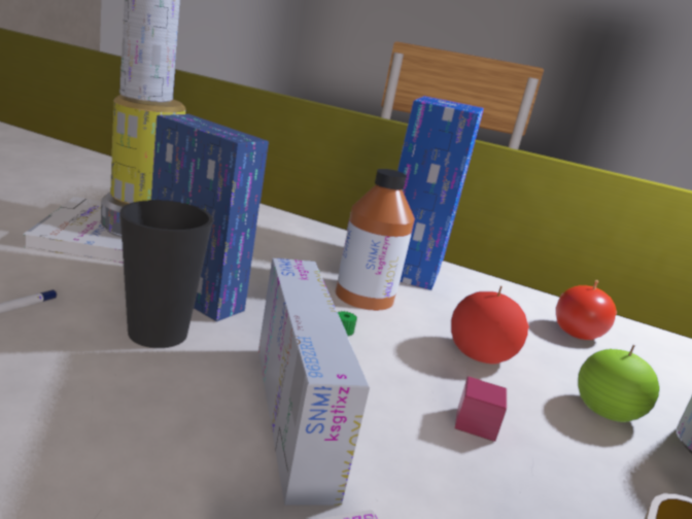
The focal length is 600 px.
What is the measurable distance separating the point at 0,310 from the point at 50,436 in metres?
0.166

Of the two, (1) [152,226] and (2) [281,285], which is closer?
(2) [281,285]

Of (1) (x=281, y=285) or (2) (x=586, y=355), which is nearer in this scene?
(1) (x=281, y=285)

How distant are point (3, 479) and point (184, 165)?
28.9 cm

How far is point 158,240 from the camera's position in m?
0.441

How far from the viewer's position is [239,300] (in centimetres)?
56.0

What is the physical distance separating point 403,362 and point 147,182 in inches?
12.80

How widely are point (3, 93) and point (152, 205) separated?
0.967 meters

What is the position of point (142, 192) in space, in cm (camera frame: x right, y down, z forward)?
(-21.7, -7.2, 63.0)

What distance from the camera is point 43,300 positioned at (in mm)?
516

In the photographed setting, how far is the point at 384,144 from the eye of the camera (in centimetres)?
93.8

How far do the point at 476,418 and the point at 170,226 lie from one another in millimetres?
291

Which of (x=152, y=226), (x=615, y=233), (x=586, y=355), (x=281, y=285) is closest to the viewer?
(x=281, y=285)

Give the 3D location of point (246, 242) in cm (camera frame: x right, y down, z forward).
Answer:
(-9.0, -1.5, 53.9)

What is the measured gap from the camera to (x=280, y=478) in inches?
14.83

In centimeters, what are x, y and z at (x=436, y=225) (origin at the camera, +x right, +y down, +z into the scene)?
(10.1, -3.9, 68.2)

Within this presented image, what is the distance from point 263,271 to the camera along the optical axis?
0.669 metres

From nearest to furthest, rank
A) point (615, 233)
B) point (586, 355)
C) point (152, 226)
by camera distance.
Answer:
point (152, 226)
point (586, 355)
point (615, 233)

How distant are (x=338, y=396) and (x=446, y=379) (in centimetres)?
21.8

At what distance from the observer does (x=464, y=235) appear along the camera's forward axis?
92.9cm

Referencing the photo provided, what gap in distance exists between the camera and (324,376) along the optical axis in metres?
0.338

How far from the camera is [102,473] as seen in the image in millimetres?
353
